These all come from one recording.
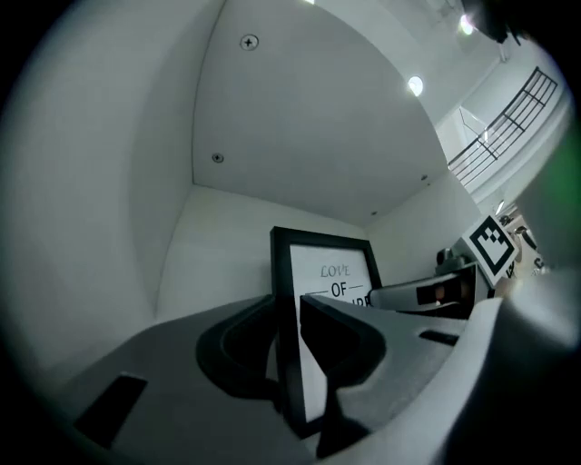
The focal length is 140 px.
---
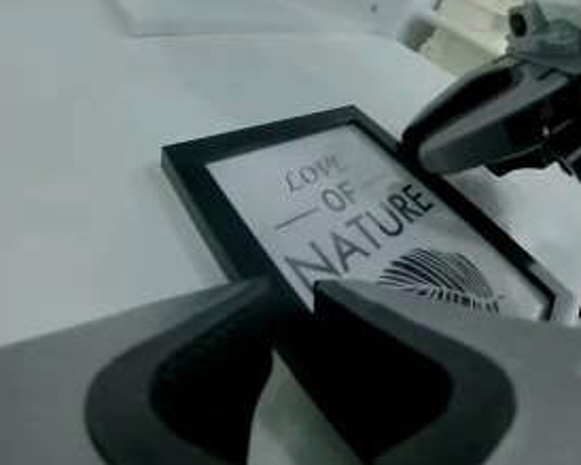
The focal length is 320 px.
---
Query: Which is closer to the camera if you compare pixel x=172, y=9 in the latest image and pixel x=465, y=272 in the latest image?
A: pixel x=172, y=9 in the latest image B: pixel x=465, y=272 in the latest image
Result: B
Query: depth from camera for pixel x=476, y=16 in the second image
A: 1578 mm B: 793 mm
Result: B
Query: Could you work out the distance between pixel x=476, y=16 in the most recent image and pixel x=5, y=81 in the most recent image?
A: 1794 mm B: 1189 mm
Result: B
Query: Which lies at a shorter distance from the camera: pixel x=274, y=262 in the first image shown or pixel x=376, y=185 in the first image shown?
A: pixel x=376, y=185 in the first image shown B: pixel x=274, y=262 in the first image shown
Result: B
